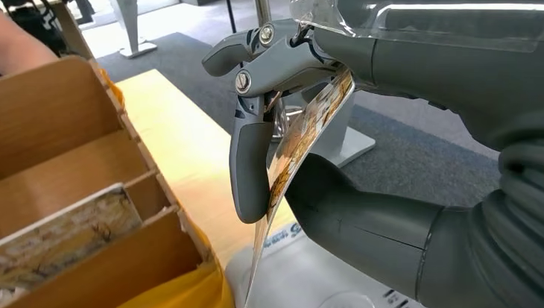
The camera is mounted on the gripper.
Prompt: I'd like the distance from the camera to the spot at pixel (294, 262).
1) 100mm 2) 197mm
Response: 2) 197mm

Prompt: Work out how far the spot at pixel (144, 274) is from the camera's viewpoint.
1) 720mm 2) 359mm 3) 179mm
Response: 3) 179mm

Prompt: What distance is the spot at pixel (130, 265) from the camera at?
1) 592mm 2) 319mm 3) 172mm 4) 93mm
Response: 3) 172mm

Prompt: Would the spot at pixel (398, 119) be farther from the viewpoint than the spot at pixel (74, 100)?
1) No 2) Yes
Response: 2) Yes

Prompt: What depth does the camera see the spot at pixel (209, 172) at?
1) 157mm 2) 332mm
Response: 2) 332mm

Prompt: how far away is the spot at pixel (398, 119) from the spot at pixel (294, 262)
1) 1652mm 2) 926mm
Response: 1) 1652mm

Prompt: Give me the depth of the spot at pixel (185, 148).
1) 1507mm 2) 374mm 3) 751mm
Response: 2) 374mm

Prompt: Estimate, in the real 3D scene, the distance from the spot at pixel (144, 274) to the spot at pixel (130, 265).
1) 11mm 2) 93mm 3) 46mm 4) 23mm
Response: 1) 11mm

